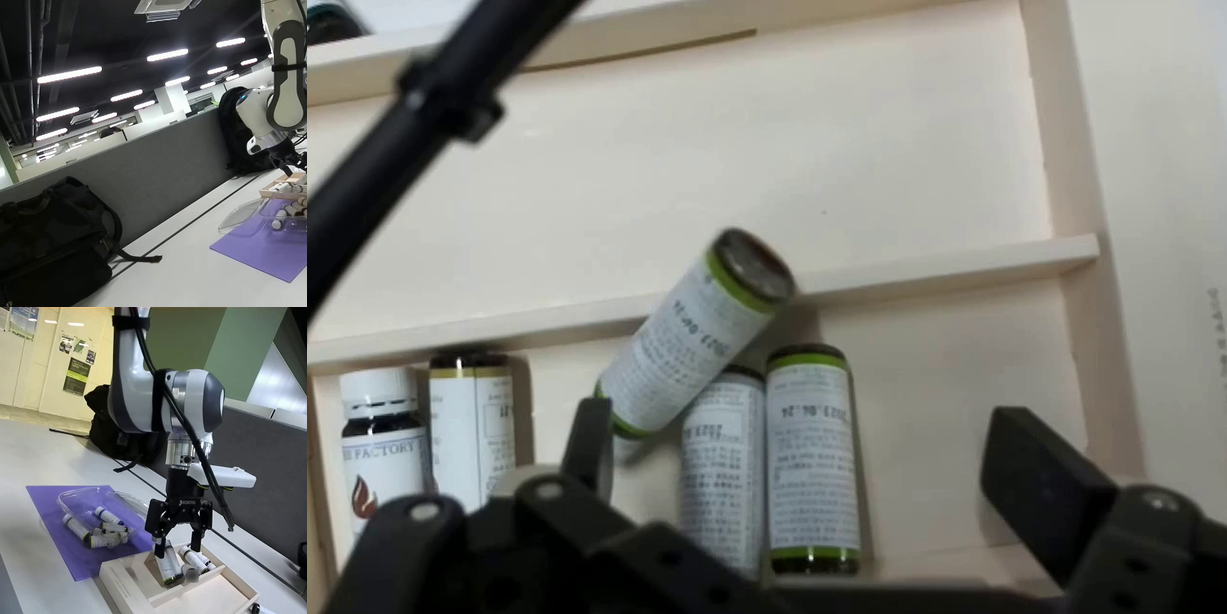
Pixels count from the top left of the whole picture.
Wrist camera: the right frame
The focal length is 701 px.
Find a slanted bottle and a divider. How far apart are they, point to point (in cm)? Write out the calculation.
Slanted bottle: at (696, 334), depth ≈ 18.4 cm
Divider: at (965, 270), depth ≈ 20.0 cm
Difference in the image plane ≈ 8.0 cm
Depth difference = 20.0 − 18.4 = 1.6 cm
Distance = √(difference in the image plane² + depth difference²) = √(8.0² + 1.6²) = 8.2 cm
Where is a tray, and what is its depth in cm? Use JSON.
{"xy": [725, 163], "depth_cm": 22.2}
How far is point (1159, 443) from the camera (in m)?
0.190
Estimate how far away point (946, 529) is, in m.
0.218
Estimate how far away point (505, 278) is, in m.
0.225
